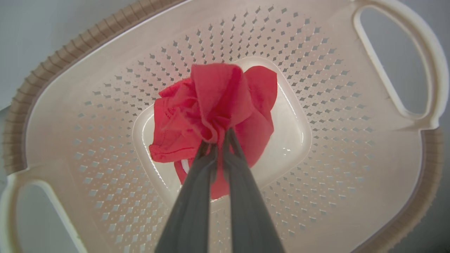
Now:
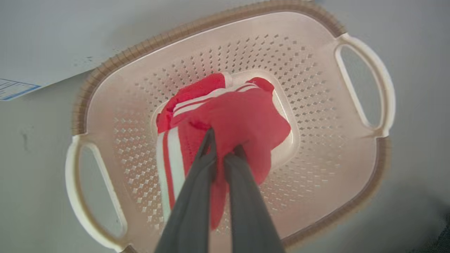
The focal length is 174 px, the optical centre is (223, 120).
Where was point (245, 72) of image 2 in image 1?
[238, 61]
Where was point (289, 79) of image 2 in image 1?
[291, 64]
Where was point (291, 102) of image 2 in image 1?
[297, 92]
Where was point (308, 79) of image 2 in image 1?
[317, 61]
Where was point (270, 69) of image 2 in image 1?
[267, 55]
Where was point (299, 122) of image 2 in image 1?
[308, 115]
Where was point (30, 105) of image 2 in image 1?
out of view
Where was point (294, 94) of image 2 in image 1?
[300, 82]
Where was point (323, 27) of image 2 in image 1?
out of view
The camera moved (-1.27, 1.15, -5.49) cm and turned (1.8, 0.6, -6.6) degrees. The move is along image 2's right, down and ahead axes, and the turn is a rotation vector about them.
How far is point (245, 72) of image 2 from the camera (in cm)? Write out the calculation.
Match in image 1: (238, 61)
Lens distortion: small
Corrected for the turn = (238, 61) rotated by (-1.8, -0.6, 6.6) degrees = (242, 69)
Disparity in x = 242 - 245 = -3 px, too small to triangulate
Depth ≈ 28.5 cm
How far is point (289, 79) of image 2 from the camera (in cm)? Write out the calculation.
Match in image 1: (291, 64)
Lens distortion: small
Corrected for the turn = (291, 64) rotated by (-1.8, -0.6, 6.6) degrees = (294, 78)
Disparity in x = 294 - 289 = 5 px, too small to triangulate
Depth ≈ 30.1 cm
